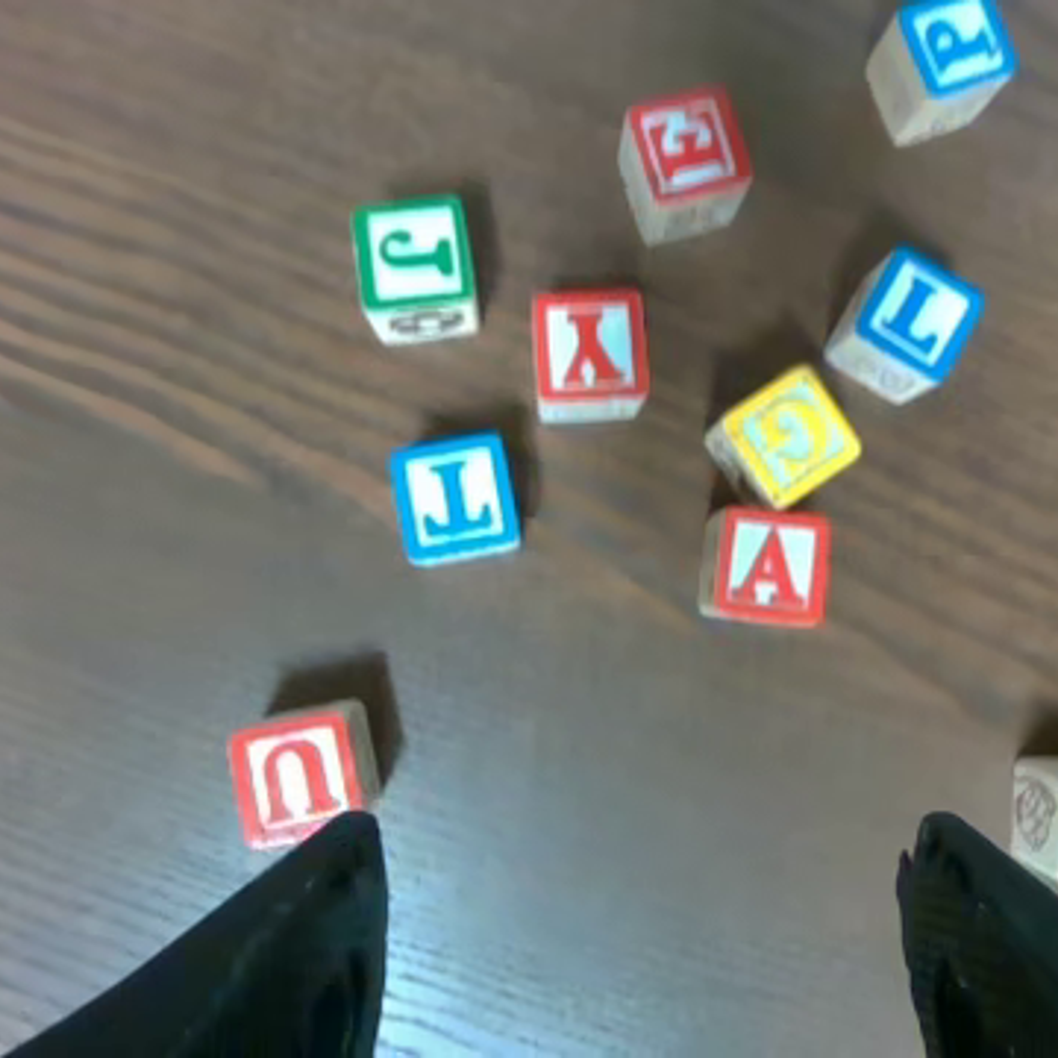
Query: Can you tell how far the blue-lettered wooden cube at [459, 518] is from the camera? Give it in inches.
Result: The blue-lettered wooden cube at [459, 518] sits 10.0 inches from the camera.
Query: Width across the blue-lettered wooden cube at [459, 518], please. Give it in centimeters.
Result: Edge to edge, the blue-lettered wooden cube at [459, 518] spans 3.1 centimeters.
